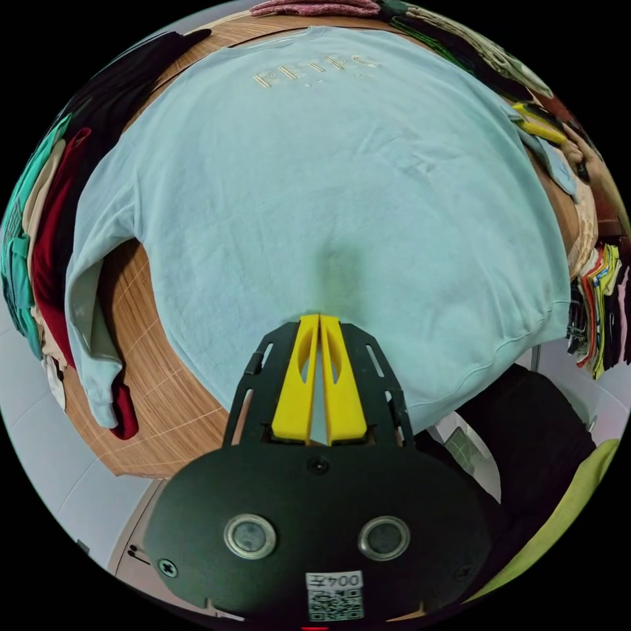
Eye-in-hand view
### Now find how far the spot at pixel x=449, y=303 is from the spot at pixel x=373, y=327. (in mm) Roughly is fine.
~87 millimeters

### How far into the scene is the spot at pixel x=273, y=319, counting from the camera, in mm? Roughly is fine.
~173 millimeters

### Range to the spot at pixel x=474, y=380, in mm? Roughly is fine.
~178 millimeters

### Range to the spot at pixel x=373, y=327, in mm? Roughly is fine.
~172 millimeters

